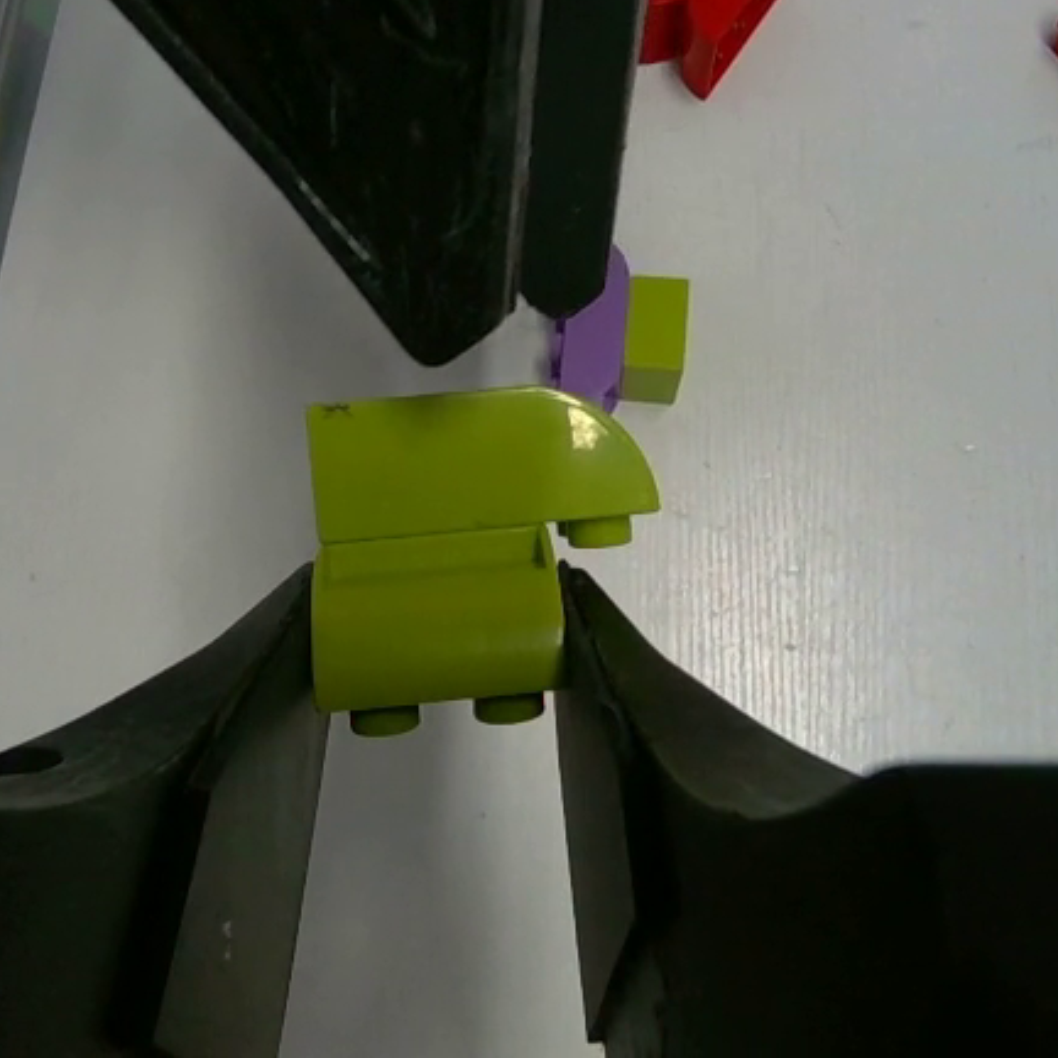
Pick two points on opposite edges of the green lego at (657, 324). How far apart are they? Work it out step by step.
Physical size ≈ 4.1 cm
Edges: (649, 403), (662, 279)
Apparent size = sqrt((662 - 649)^2 + (403 - 279)^2) = 125 px
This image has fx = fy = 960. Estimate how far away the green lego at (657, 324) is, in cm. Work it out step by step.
Distance = focal length * physical size / apparent size = 960 * 4.1 / 125 = 31.5 cm
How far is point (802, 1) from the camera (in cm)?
36.7
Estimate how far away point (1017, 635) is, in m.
0.299
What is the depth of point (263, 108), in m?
0.106
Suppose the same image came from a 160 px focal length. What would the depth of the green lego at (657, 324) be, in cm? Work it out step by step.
Distance = focal length * physical size / apparent size = 160 * 4.1 / 125 = 5.2 cm
